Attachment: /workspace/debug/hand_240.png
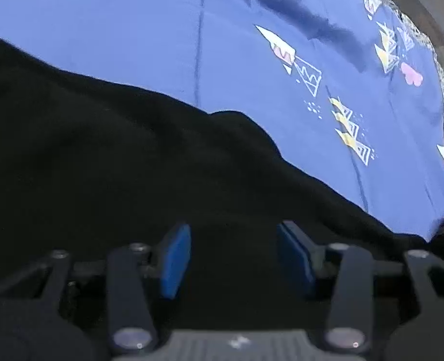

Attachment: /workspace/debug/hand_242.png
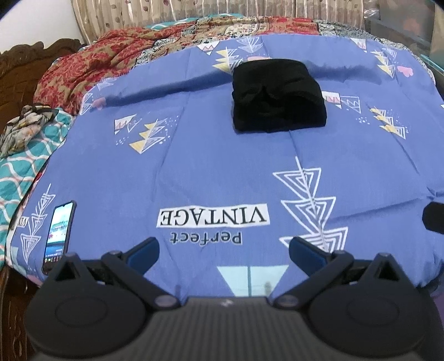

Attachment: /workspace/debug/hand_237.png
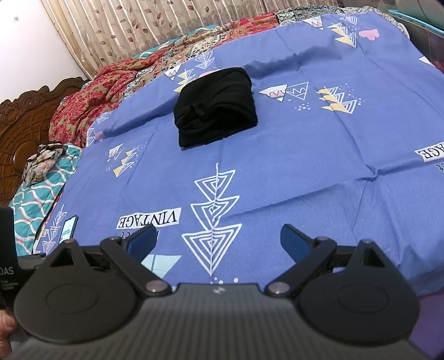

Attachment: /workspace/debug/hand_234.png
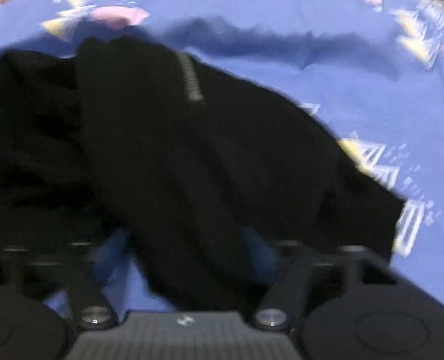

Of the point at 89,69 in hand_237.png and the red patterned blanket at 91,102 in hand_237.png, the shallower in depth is the red patterned blanket at 91,102 in hand_237.png.
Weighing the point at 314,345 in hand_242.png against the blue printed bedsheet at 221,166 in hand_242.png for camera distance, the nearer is the point at 314,345 in hand_242.png.
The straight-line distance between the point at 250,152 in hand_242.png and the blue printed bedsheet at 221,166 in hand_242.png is 0.061 m.
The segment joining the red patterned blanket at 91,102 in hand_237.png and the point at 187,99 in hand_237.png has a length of 0.756 m.
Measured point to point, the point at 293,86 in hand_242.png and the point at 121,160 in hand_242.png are 0.400 m apart.
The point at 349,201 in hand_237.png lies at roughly 0.235 m from the camera.
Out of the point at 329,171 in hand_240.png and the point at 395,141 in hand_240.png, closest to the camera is the point at 329,171 in hand_240.png.
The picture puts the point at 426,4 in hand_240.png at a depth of 1.108 m.
